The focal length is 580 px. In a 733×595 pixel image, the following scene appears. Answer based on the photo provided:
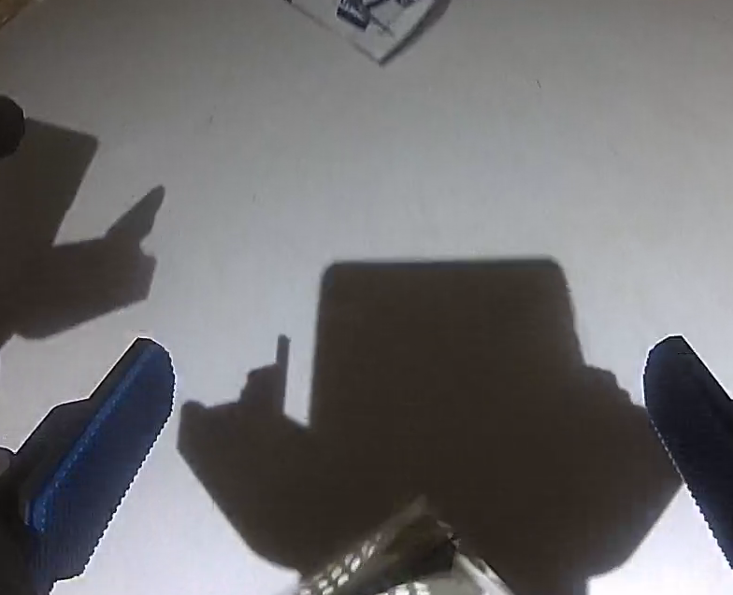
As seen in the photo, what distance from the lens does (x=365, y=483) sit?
0.650 ft

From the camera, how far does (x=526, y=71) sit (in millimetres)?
261

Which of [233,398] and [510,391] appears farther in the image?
[233,398]

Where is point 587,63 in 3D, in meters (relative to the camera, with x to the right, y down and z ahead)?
(0.111, -0.114, 0.256)

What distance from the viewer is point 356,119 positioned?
26.9 centimetres

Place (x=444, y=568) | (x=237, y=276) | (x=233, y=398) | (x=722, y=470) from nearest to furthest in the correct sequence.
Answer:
(x=722, y=470), (x=444, y=568), (x=233, y=398), (x=237, y=276)

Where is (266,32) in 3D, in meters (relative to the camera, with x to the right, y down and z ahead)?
(-0.062, -0.155, 0.314)

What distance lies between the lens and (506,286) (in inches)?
8.59

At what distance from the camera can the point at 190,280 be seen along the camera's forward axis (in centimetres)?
24.8

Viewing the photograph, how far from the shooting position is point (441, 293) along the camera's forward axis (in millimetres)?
223

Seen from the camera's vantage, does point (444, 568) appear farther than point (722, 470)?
Yes

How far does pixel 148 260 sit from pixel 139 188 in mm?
46

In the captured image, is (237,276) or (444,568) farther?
(237,276)

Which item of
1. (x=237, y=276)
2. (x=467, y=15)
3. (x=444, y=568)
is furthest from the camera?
(x=467, y=15)

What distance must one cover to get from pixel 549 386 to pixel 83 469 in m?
0.160

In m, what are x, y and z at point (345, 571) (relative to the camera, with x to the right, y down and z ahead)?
(-0.009, 0.097, 0.186)

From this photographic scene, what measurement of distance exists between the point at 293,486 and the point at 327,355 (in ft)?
0.172

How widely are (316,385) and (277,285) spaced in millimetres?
47

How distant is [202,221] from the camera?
0.261m

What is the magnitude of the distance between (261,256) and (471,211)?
3.60 inches

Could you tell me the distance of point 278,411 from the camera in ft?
0.707

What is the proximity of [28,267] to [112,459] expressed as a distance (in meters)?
0.231

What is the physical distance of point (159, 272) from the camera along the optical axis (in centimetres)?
25.3
